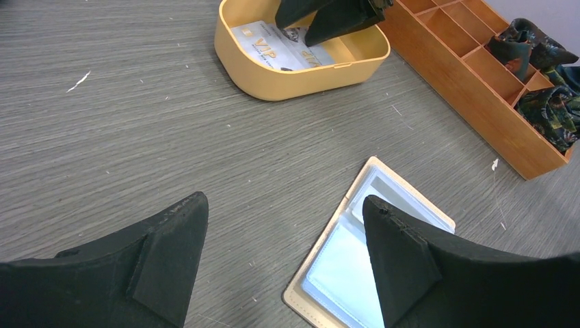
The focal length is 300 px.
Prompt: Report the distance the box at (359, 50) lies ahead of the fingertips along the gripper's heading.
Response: ~9.6 inches

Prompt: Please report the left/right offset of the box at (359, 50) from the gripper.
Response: 3.3 inches right

